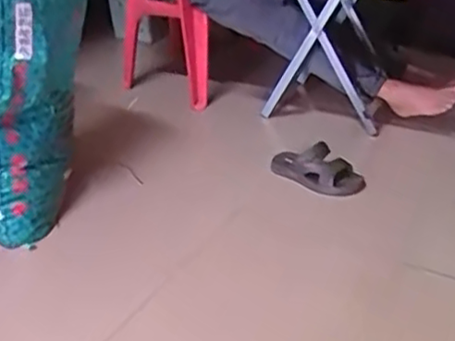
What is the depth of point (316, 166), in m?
1.69
